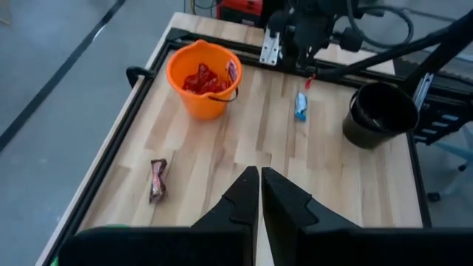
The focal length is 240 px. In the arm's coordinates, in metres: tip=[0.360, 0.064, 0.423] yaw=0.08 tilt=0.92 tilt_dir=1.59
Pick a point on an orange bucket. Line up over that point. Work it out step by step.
Orange bucket: pixel (205, 106)
Spot straight below the gripper: (227, 261)
Error right in the picture ≈ -0.061 m
Error up in the picture ≈ 0.304 m
Picture right, in the arm's axes = (cos(yaw), sin(yaw)) = (cos(0.08), sin(0.08)) = (0.997, 0.080)
Picture up, in the arm's axes = (-sin(yaw), cos(yaw)) = (-0.080, 0.997)
Move = error right × picture right + error up × picture up = -0.061 × (0.997, 0.080) + 0.304 × (-0.080, 0.997) = (-0.085, 0.298) m
New position = tip + move = (0.360, 0.064) + (-0.085, 0.298) = (0.275, 0.362) m
Distance to move = √((-0.085)² + 0.298²) = 0.310 m
Lined up to begin with (within 0.02 m)? 0.310 ≥ 0.02, so no
